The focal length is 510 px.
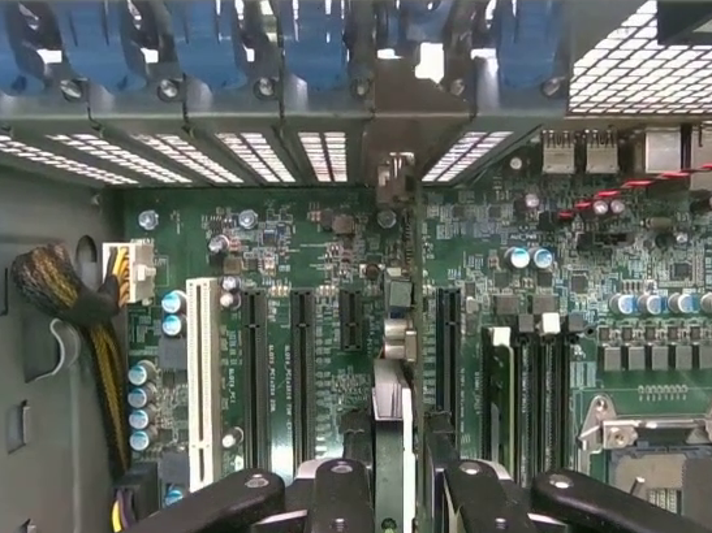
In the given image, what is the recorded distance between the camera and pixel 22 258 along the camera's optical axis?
0.15 metres

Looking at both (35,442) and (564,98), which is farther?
(35,442)

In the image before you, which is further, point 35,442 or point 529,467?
point 529,467

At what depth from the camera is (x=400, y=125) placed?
0.12 metres

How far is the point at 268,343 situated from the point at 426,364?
67mm

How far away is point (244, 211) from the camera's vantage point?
21.7 centimetres

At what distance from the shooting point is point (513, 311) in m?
0.21

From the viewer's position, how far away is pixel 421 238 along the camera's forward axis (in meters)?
0.21

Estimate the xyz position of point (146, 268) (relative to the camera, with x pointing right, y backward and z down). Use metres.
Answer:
(-0.083, -0.204, 0.001)

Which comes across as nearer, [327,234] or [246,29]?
[246,29]

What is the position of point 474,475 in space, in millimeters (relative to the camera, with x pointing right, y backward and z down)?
(23, -100, 41)

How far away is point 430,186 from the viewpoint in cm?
21.7

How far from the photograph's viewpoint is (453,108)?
0.363ft

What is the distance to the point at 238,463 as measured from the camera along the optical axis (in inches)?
8.52

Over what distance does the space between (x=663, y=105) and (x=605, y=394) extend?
12.1cm

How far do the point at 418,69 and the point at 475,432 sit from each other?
16.1 cm

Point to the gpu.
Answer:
[393,376]

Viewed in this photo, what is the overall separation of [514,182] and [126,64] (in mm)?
163
